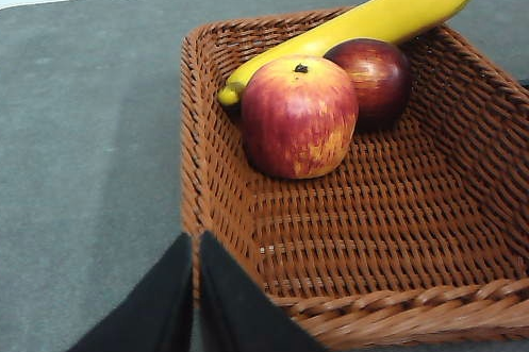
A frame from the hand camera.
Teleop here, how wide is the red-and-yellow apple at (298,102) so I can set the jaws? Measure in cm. 7
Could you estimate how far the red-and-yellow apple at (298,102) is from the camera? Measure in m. 0.27
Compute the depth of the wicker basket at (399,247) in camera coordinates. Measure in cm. 25
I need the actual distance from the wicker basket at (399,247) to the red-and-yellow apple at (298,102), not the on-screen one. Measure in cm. 9
